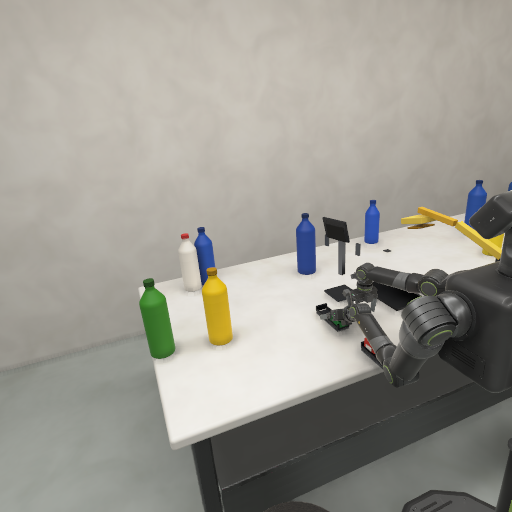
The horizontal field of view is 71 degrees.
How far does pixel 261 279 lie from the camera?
6.998 feet

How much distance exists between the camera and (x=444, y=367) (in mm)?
2037

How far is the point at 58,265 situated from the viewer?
9.183 ft

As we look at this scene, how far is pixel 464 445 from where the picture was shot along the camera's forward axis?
196.3 centimetres

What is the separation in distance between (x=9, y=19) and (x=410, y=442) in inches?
134.02

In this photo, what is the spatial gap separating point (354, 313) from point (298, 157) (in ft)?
7.121

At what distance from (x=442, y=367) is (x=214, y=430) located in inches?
58.13

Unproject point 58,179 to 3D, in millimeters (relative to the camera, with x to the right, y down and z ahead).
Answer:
(-1430, -554, 2613)

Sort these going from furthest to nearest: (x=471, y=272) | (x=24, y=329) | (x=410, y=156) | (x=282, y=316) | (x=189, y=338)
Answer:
(x=410, y=156), (x=24, y=329), (x=282, y=316), (x=189, y=338), (x=471, y=272)

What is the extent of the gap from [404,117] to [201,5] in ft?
6.959

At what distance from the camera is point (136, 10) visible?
2.464m

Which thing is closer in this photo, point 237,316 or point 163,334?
point 163,334

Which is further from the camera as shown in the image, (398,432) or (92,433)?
(92,433)

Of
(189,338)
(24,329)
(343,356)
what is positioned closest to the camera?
(343,356)

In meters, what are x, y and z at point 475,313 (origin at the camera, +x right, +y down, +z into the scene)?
(0.526, 0.138, 0.865)

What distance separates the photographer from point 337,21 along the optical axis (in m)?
2.995

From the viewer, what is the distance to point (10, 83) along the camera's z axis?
2340 mm

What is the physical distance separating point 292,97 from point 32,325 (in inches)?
111.26

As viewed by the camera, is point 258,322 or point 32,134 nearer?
point 258,322

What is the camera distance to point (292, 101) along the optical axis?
3.071 m

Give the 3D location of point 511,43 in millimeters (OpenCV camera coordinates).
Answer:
(2643, -2198, 3733)

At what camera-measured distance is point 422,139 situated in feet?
12.153

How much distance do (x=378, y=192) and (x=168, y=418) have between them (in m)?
3.184
